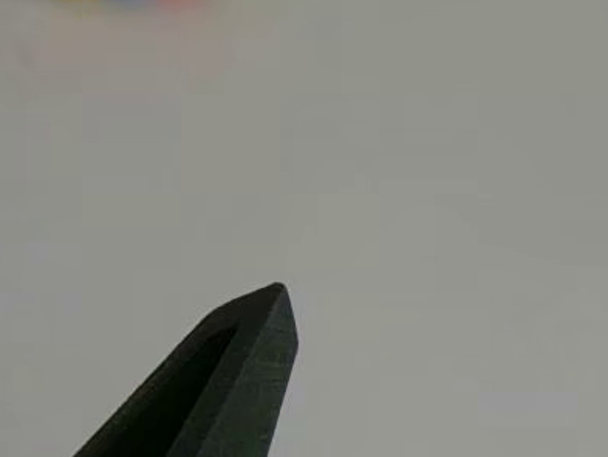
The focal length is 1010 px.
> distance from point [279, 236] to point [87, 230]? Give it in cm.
7.4 cm
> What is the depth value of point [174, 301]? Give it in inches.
14.9 in
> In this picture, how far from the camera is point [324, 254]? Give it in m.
0.376 m
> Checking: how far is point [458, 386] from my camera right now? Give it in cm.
33.9 cm
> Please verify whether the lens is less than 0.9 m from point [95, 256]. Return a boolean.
true
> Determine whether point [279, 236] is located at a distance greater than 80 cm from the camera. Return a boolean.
false
